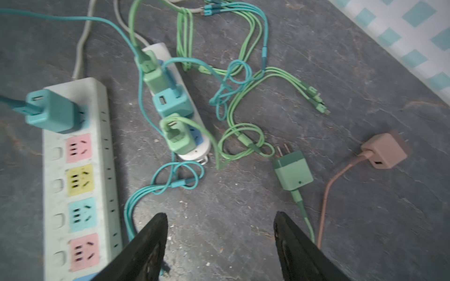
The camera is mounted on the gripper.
Q: If the arm is centered on the green two-pin plug at (291, 168) and needs to be centered on the white power strip at (82, 223), does it move right or left in the camera view?
A: left
Q: If you removed whichever of the white power strip at (82, 223) or the green two-pin plug at (291, 168) is further right in the image, which would remain?
A: the white power strip
